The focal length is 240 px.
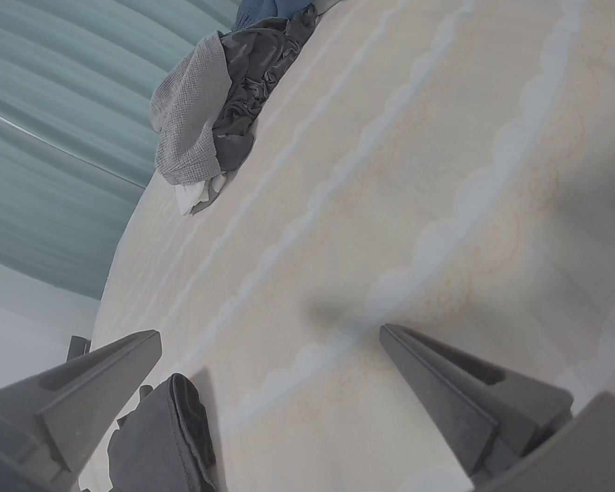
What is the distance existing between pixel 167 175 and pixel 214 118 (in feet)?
0.302

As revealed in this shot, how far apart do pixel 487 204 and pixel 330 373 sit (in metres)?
0.102

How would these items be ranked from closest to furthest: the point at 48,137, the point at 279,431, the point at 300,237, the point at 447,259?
the point at 447,259
the point at 279,431
the point at 300,237
the point at 48,137

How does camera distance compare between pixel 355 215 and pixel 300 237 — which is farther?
pixel 300 237

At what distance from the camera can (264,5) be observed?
0.230 meters

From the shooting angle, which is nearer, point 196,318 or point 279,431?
point 279,431

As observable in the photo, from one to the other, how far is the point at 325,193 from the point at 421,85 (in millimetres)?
91

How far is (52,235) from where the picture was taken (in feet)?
4.407

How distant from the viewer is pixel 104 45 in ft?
2.399

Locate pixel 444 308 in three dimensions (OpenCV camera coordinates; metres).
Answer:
(0.054, 0.025, 0.091)

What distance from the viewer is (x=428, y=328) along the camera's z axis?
9.2 cm

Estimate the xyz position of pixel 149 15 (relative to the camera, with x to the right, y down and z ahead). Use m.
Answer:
(-0.792, -1.207, 0.742)

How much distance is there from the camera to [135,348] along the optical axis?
0.071m

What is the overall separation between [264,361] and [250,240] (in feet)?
0.317

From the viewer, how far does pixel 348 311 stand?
120 mm

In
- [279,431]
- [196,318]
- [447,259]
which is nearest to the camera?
[447,259]

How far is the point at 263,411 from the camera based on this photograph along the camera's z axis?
131 millimetres

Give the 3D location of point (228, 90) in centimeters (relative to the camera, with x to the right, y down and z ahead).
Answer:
(-9.8, -20.3, 26.4)

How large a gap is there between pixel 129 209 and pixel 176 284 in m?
1.712

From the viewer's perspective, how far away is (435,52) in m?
0.119

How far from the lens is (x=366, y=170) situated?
5.42 inches

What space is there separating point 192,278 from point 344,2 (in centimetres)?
40.9

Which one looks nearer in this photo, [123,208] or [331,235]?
[331,235]
